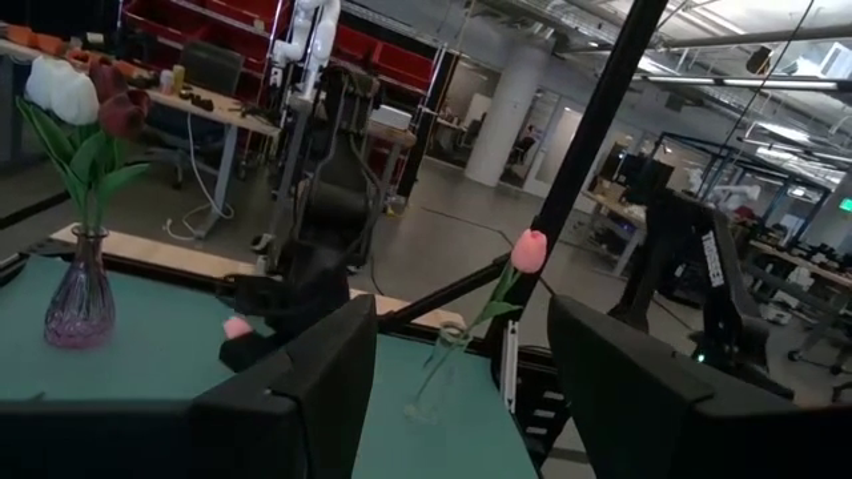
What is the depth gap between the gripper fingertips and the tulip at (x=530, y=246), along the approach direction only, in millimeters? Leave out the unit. 328
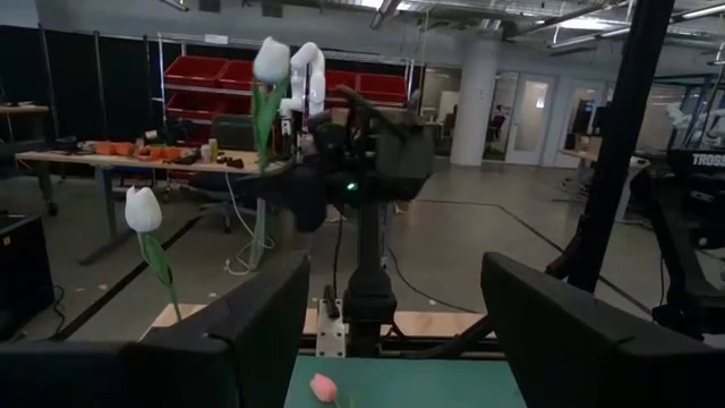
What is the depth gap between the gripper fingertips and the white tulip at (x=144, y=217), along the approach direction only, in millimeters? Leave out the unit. 234
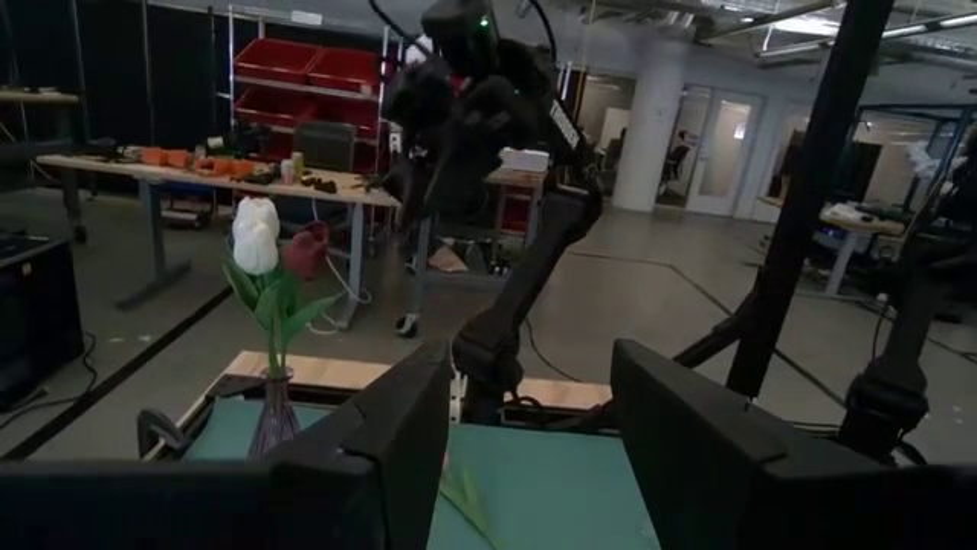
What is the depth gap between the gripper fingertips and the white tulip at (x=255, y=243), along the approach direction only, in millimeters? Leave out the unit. 301
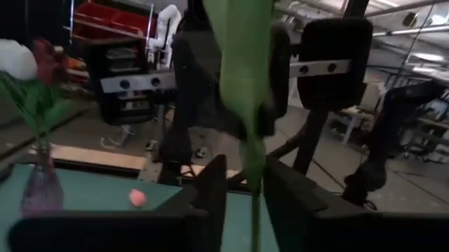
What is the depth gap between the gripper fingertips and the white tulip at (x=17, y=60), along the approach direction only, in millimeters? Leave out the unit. 232
